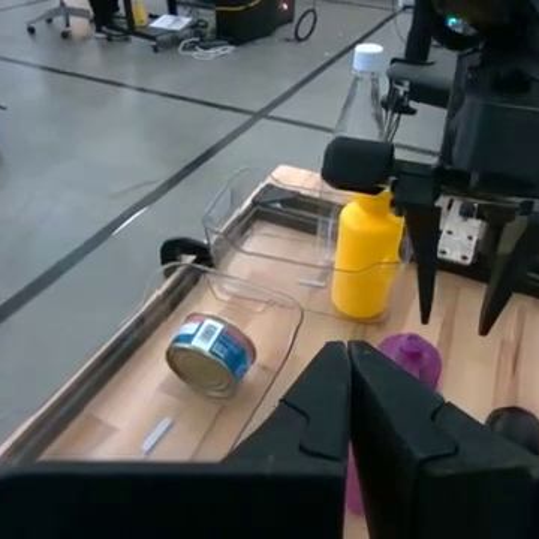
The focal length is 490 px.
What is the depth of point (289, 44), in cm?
448.9
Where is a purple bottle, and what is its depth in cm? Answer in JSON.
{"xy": [407, 349], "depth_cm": 32.6}
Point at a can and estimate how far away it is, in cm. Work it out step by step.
Position in the image: (211, 351)
Opposite edges: (176, 332), (243, 375)
Apparent size = √((243 − 176)² + (375 − 332)²) = 80 px
Actual size ≈ 7.7 cm
Depth = focal length × actual size / apparent size = 490 × 7.7 / 80 = 47.2 cm
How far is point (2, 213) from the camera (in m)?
2.260
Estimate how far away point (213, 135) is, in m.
2.972
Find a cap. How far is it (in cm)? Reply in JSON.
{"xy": [367, 57], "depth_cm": 50.9}
